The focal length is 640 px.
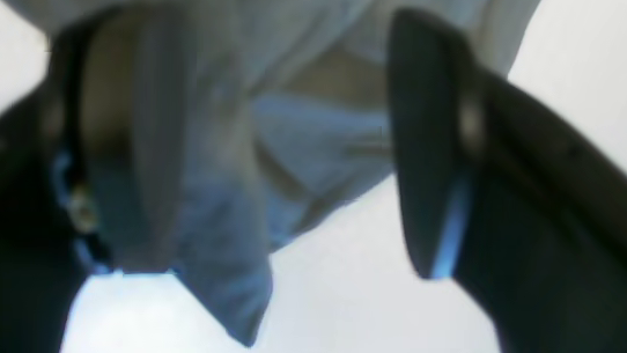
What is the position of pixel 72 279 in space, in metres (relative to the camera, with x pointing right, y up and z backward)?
(-0.036, -0.015, -0.095)

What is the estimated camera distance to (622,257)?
66 mm

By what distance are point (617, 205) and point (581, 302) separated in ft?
0.037

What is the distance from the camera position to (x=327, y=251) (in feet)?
0.982

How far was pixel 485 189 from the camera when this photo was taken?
0.088 meters

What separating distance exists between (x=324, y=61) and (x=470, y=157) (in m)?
0.119

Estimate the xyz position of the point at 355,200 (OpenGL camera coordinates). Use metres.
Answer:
(0.018, -0.010, -0.282)

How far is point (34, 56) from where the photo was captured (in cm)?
15.2

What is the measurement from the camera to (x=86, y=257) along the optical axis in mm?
94

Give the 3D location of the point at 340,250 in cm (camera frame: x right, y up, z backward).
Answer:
(1.2, -3.3, -30.4)

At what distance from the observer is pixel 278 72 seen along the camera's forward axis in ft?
0.618

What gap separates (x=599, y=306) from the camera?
0.070m

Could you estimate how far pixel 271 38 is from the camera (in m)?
0.179

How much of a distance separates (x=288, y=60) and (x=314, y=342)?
20.3cm

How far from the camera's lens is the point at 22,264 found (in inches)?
3.14

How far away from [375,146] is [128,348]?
125mm

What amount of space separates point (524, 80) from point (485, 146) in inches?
9.21

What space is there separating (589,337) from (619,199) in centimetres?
1.5
